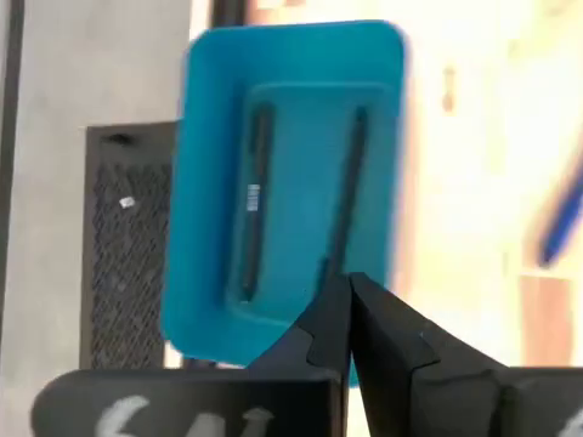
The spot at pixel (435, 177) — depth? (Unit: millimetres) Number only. 237
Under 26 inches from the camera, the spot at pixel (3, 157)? Nope.
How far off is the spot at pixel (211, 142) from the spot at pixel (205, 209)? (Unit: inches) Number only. 1.6
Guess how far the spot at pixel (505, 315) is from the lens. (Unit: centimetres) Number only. 22.1
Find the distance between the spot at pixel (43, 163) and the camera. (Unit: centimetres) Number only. 139.5
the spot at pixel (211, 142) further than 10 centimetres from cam Yep.
